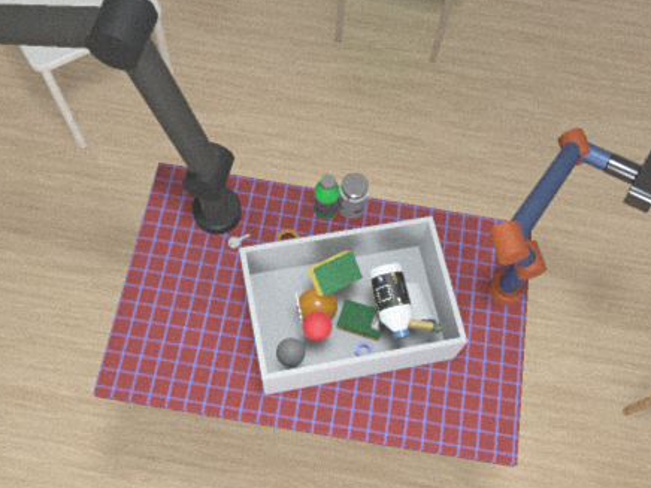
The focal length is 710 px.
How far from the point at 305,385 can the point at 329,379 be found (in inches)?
1.89

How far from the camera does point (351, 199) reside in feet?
4.761

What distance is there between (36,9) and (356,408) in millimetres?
861

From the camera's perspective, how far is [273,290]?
1448 mm

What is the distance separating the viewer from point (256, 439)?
2220 millimetres

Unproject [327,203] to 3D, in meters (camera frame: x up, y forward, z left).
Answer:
(0.081, 1.459, -0.005)

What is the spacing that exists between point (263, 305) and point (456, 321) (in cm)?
38.7

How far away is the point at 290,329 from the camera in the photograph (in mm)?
1416

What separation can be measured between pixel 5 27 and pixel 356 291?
773 mm

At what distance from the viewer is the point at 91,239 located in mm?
2476

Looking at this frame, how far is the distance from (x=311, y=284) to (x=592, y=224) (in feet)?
4.974

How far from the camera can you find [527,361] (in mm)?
2364

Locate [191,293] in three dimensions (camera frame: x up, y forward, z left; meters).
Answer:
(-0.100, 1.441, 0.270)

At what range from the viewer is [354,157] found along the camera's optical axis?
265.8 cm

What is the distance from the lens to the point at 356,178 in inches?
57.20

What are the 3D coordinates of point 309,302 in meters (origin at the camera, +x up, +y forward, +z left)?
(-0.111, 1.361, 0.030)

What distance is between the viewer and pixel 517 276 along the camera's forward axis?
4.456 feet
